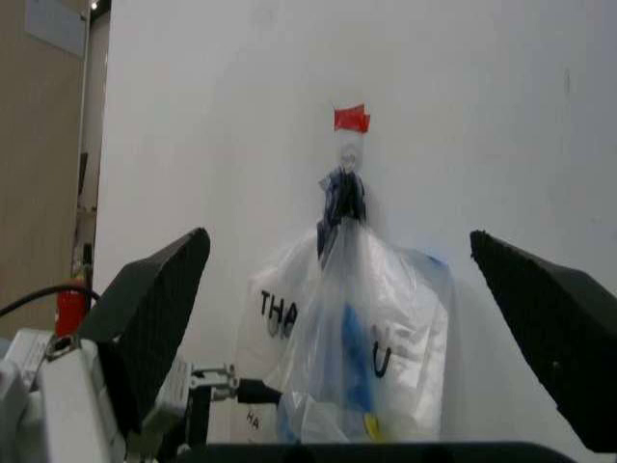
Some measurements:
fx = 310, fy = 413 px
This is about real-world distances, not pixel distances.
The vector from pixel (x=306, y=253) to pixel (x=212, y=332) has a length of 10.0 inches.
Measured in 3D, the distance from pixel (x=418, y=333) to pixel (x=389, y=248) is 3.7 inches.
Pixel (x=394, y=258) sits 15.7 inches from the camera.
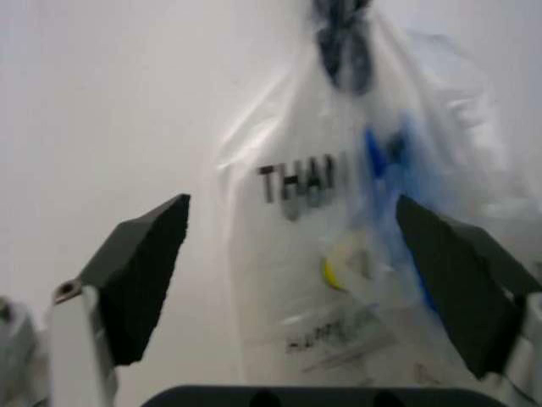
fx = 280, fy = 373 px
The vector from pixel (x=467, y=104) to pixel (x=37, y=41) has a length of 17.2 inches.
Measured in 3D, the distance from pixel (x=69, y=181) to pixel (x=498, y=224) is 18.0 inches.
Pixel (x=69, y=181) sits 10.3 inches from the camera.
